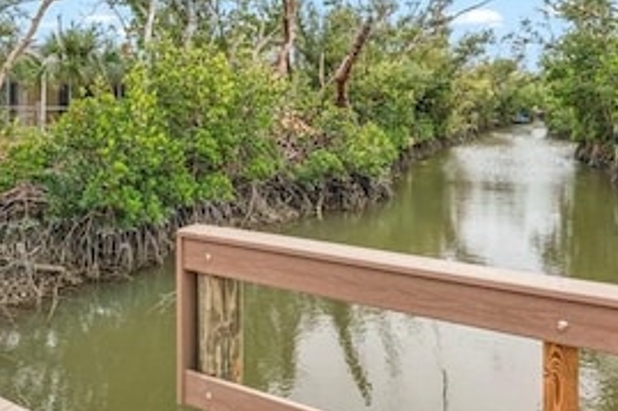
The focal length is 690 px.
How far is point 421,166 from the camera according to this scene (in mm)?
24689

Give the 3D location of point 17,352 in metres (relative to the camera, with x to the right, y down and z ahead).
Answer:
(-2.91, 1.43, 6.89)

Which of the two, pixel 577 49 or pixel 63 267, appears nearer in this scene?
pixel 63 267

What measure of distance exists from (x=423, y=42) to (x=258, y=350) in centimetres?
1952

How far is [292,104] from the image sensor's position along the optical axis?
1485cm

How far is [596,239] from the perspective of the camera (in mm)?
12715

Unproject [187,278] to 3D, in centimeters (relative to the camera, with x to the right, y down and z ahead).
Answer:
(-38, 22, 213)

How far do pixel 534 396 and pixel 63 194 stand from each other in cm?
590

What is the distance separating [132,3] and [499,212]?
14.0 m

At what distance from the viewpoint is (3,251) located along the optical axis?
26.8 ft

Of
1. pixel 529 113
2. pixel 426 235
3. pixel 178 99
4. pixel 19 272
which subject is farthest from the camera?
pixel 529 113

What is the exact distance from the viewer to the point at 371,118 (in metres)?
19.5

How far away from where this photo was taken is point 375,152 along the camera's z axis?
601 inches

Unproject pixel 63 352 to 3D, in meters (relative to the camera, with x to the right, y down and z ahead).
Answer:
(-2.50, 1.45, 7.05)

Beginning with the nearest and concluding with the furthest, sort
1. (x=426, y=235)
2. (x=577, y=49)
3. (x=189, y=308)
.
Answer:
(x=189, y=308) < (x=426, y=235) < (x=577, y=49)

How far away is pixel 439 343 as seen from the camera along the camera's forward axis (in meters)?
7.52

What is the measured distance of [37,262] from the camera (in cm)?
858

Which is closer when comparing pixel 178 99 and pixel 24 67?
pixel 178 99

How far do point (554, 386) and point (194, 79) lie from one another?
9.33m

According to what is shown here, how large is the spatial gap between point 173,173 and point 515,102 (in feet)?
152

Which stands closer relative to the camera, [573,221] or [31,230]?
[31,230]

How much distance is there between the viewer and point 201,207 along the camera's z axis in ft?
36.1

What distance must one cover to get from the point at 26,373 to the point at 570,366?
5959 millimetres
